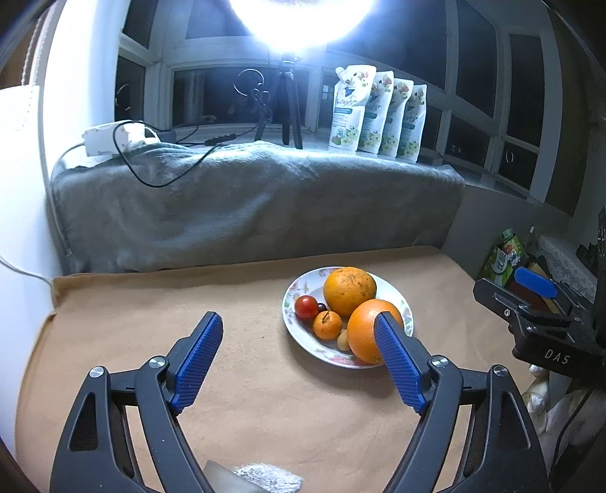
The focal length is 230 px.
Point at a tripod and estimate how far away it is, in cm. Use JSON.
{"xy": [285, 81], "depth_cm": 34.2}
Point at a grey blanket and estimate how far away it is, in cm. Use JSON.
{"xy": [260, 201], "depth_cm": 31.8}
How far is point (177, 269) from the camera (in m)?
0.34
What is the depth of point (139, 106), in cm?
64.3
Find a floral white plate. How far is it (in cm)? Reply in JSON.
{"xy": [310, 283], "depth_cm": 33.9}
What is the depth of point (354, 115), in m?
0.45
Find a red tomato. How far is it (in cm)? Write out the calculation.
Pixel: (306, 305)
Opposite edges: (305, 295), (307, 320)
Size in the image = √((307 − 305)² + (320 − 295)²) = 25 px
Real size ≈ 3.1 cm
Depth = focal length × real size / size in the image = 230 × 3.1 / 25 = 28.5 cm
